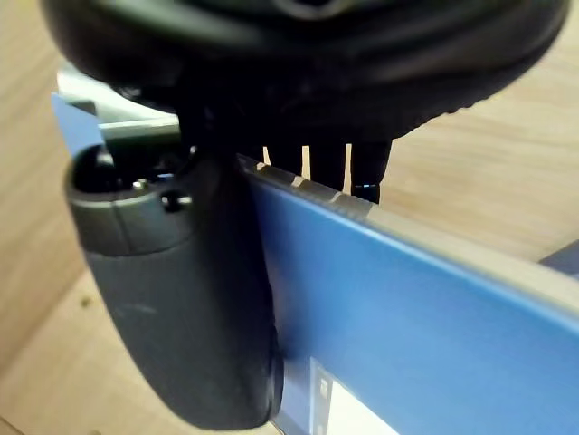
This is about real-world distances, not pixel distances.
> How far would I have to move to get from the spot at pixel (x=336, y=236) to the spot at pixel (x=543, y=389) in a straight line? Round it.
2 inches
> The spot at pixel (x=387, y=419) to the spot at pixel (x=384, y=285), how far? Round it.
2 inches
> Now determine: the spot at pixel (x=390, y=362) or the spot at pixel (x=271, y=41), which is farther from the camera?
The spot at pixel (x=390, y=362)
> Of the spot at pixel (x=391, y=414) and the spot at pixel (x=384, y=285), which has the smaller depth?
The spot at pixel (x=384, y=285)
> Which is at less depth: the spot at pixel (x=387, y=419) or the spot at pixel (x=336, y=236)?
The spot at pixel (x=336, y=236)
> Give me the direct distance from the spot at pixel (x=390, y=362) to the spot at pixel (x=391, y=414). Round it.
1 inch
> Along the viewing direction, how far away is the spot at pixel (x=543, y=389)? Round it.
2 inches
